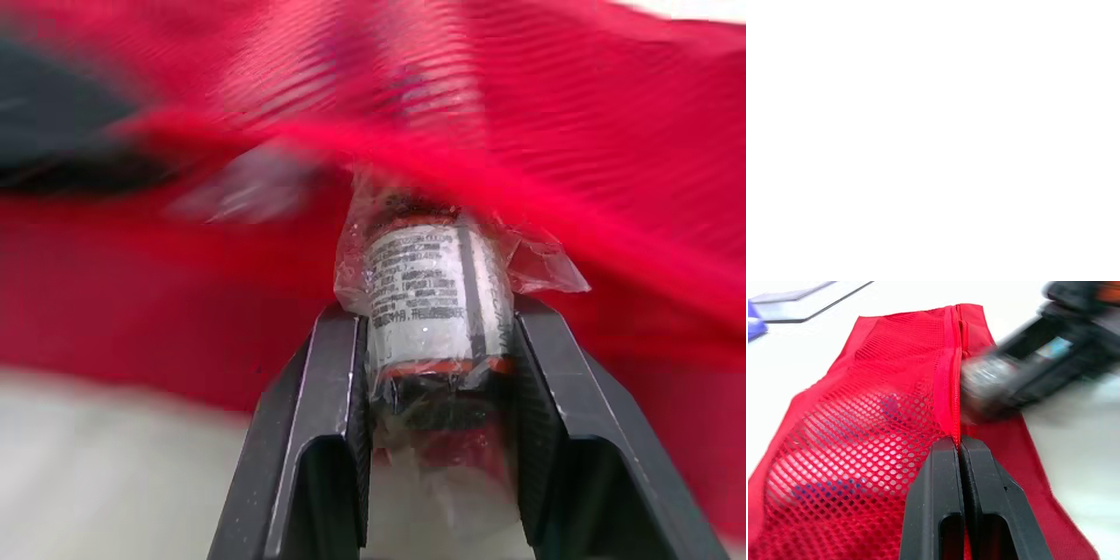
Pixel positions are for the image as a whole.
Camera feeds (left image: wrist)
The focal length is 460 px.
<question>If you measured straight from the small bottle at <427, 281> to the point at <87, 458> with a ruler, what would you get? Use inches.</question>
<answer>3.3 in.</answer>
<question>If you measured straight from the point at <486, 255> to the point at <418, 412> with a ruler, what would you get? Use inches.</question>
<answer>1.1 in.</answer>
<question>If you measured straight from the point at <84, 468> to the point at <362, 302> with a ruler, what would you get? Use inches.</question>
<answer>2.9 in.</answer>
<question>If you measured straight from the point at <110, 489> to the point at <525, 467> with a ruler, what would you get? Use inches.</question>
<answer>3.3 in.</answer>
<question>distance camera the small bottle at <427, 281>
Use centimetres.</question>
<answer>7.1 cm.</answer>
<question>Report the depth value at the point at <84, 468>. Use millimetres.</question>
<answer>96 mm.</answer>
